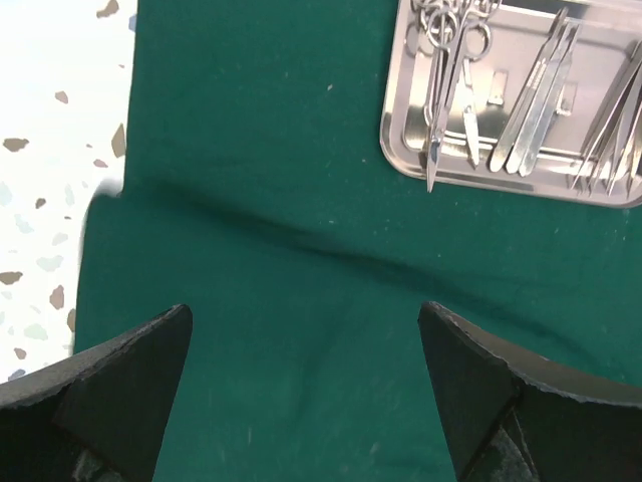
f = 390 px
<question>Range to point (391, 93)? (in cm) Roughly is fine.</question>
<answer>31 cm</answer>
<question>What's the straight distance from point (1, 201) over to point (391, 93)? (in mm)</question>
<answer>322 mm</answer>
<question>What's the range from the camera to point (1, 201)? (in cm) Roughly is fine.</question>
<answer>31 cm</answer>
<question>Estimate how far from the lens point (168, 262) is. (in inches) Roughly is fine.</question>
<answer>13 in</answer>
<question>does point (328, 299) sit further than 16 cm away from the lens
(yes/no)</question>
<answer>yes</answer>
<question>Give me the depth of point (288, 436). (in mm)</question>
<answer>351 mm</answer>
